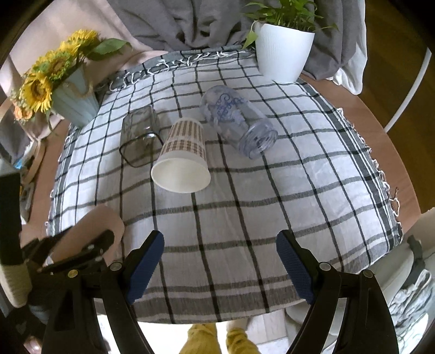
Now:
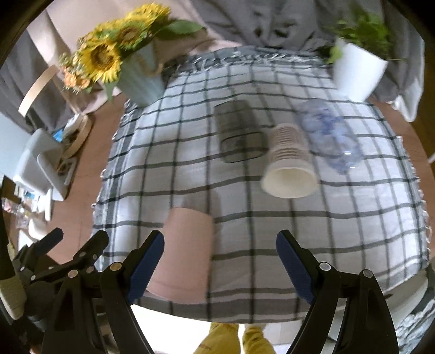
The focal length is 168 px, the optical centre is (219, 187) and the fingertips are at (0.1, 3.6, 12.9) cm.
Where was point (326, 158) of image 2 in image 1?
[232, 145]
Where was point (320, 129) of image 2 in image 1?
[216, 116]
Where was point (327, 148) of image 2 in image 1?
[226, 134]
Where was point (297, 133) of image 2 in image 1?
[189, 125]
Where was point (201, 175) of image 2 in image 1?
[116, 183]
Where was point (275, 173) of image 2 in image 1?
[157, 169]
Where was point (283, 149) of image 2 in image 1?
[167, 143]
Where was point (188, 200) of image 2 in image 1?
[107, 207]
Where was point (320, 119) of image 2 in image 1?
[216, 106]
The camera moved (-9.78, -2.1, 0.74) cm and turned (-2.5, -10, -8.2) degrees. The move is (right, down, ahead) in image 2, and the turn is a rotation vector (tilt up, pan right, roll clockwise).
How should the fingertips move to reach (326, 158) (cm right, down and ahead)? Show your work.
In image 1: (232, 145)
Lens distortion: too large to triangulate
Estimated depth ≈ 22.4 cm
Right of the camera ≈ 17.0 cm
Down from the camera ≈ -4.5 cm
Offset = (right, down, depth) − fingertips = (17.0, -4.5, 22.4) − (0.1, 3.6, 12.9) = (16.9, -8.1, 9.5) cm
Would the fingertips close on that exact spot? no
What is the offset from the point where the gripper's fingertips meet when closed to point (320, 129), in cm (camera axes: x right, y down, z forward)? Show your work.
In image 1: (216, 116)
Lens distortion: too large to triangulate
Estimated depth ≈ 20.1 cm
Right of the camera ≈ 14.7 cm
Down from the camera ≈ -8.3 cm
Offset = (right, down, depth) − fingertips = (14.7, -8.3, 20.1) − (0.1, 3.6, 12.9) = (14.6, -11.9, 7.2) cm
Would the fingertips close on that exact spot? no
